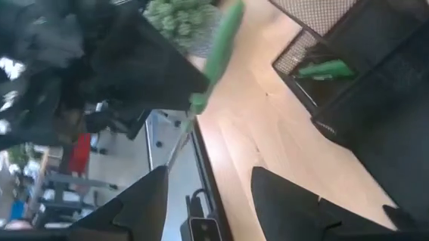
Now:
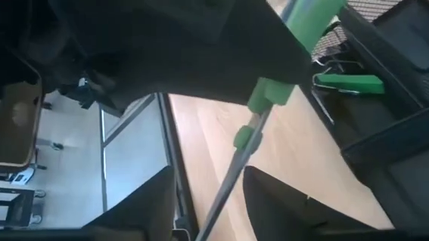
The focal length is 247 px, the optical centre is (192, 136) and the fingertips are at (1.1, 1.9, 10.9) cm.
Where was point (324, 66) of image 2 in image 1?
[303, 62]
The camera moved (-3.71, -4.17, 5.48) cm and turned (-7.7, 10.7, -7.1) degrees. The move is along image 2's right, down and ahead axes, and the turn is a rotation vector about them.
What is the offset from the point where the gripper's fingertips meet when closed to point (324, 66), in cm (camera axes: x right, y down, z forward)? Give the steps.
Match in image 1: (303, 62)
Lens distortion: small
With the camera's turn undone = (303, 62) rotated by (7.7, -10.7, 7.1) degrees = (265, 42)
Shift in x = 265 − 324 = -59 px
Pixels from centre = 265 − 192 = 73 px
Depth = (focal length × move right − pixels from centre × move ahead) / shift = (247 × (-3.71) − 73 × 5.48) / (-59) = (-916.37 − 400.04) / (-59) = -1316.41 / (-59) = 22.3 cm
Right of the camera = (x − centre x) × depth / focal length = (324 − 192) × 22.3 / 247 = 11.9 cm
Down from the camera = (y − centre y) × depth / focal length = (66 − 136) × 22.3 / 247 = -6.3 cm
From the fingertips = (right, down, depth) − fingertips = (11.9, -6.3, 22.3) − (1.1, 1.9, 10.9) = (10.8, -8.2, 11.4) cm
Between the fingers? no
